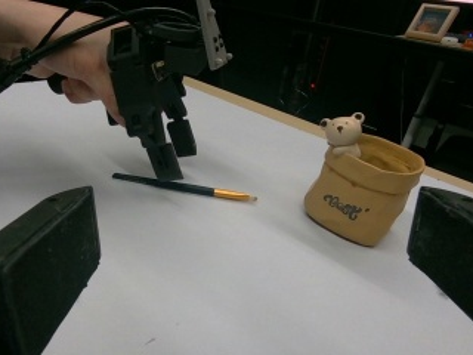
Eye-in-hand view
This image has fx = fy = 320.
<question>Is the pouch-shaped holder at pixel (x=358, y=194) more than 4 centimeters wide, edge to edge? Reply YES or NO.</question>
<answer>YES</answer>
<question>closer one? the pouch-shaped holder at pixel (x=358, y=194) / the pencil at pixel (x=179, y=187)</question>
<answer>The pouch-shaped holder</answer>
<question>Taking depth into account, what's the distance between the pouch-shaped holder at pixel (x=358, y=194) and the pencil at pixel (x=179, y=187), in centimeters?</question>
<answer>16.8 centimeters</answer>
